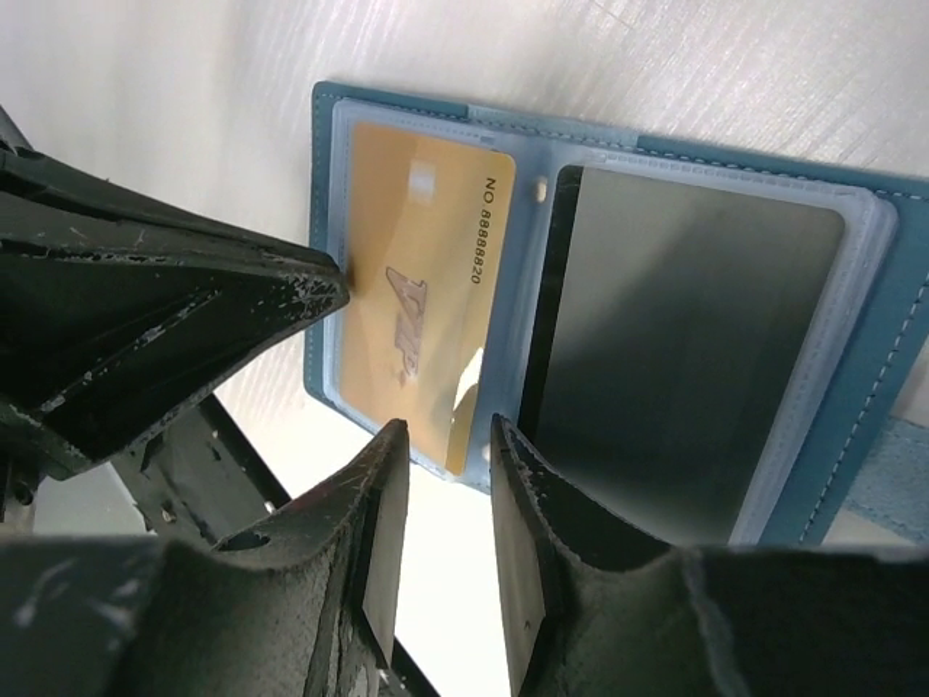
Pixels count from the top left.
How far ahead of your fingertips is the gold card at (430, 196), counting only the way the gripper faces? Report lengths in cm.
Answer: 4cm
